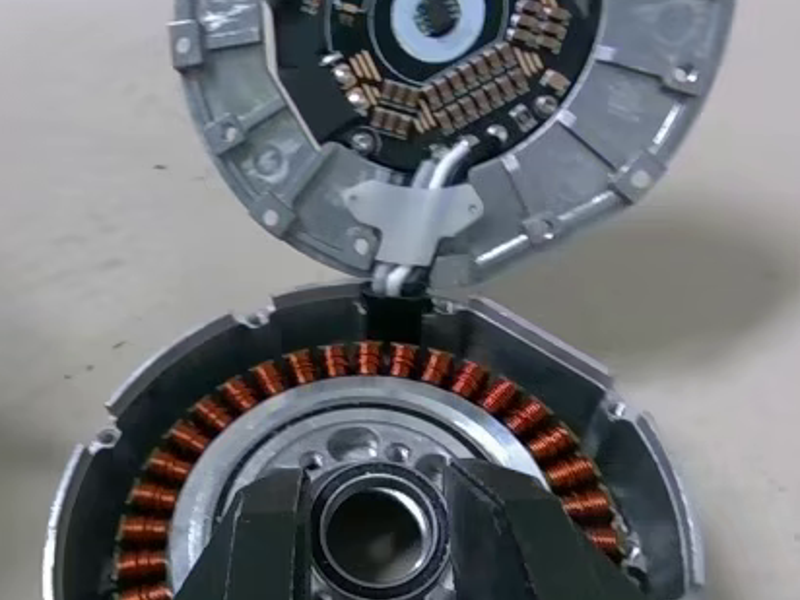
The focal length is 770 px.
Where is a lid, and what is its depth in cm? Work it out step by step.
Location: (424, 111)
Opposite edges: (195, 117), (694, 117)
Size in the image = 694 - 195 = 499 px
True size ≈ 8.0 cm
Distance from the camera = focal length * true size / size in the image = 770 * 8.0 / 499 = 12.3 cm
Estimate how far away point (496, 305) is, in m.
0.126
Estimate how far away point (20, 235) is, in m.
0.201
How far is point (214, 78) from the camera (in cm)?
12.7
